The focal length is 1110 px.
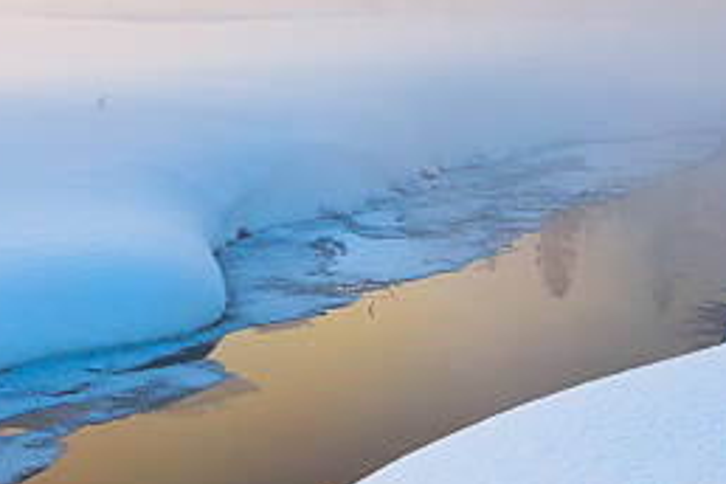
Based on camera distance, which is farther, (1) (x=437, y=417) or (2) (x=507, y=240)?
(2) (x=507, y=240)

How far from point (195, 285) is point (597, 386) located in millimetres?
6518

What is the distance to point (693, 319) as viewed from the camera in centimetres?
1254

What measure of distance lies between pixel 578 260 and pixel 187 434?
25.5 feet

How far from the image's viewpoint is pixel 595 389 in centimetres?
674

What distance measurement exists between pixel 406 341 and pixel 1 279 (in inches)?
167

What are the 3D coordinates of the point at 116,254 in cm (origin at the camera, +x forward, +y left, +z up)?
(1211, 272, -14)

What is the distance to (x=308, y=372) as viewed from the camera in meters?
10.9

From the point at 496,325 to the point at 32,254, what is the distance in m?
5.13

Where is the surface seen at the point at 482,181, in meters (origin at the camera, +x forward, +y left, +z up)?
(21.32, -2.29, 1.17)

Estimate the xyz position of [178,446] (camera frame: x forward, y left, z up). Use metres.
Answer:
(9.12, 1.51, -1.66)

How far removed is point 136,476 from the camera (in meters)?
8.54

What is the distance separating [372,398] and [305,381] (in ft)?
2.59

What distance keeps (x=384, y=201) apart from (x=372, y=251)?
3.45m

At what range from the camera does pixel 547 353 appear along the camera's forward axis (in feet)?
37.6

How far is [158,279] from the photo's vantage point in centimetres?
1212

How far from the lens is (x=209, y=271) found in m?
13.0

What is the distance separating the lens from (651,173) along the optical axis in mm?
22714

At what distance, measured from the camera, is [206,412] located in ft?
32.3
